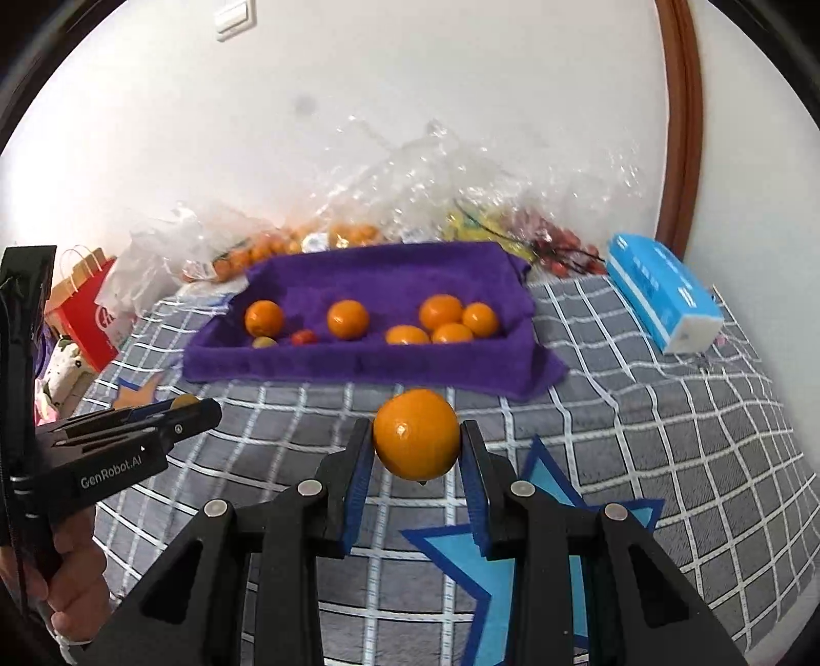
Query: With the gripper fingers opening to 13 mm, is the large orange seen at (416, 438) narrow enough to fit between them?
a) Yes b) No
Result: b)
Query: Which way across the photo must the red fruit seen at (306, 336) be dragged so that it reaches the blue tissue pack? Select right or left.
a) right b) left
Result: a)
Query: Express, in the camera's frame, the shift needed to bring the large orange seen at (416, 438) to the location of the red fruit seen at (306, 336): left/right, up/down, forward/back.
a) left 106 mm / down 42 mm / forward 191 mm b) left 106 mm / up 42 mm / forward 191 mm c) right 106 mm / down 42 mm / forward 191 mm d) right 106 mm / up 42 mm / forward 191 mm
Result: b)
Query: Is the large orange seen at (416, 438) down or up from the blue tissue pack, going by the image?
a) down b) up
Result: a)
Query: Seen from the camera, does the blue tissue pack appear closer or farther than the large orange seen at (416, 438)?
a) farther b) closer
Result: a)
